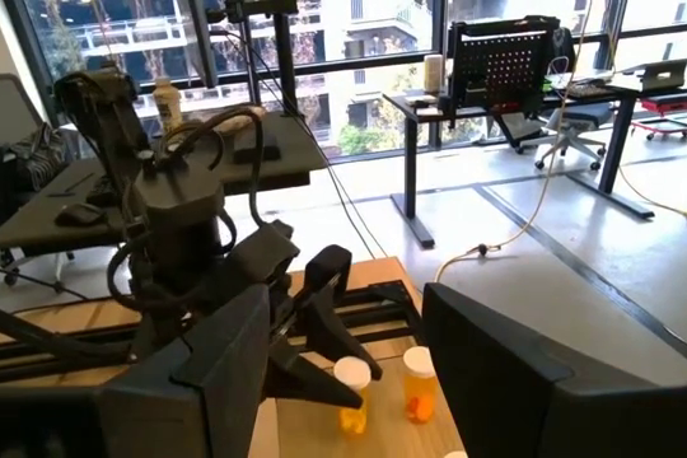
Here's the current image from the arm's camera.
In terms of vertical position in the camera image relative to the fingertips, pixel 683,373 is further down.
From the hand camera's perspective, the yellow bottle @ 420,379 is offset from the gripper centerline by 162 millimeters down.
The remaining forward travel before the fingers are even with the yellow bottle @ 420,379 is 158 millimeters.
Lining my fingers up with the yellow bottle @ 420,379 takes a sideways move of 71 millimeters to the right.
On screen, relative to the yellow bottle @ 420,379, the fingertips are higher.
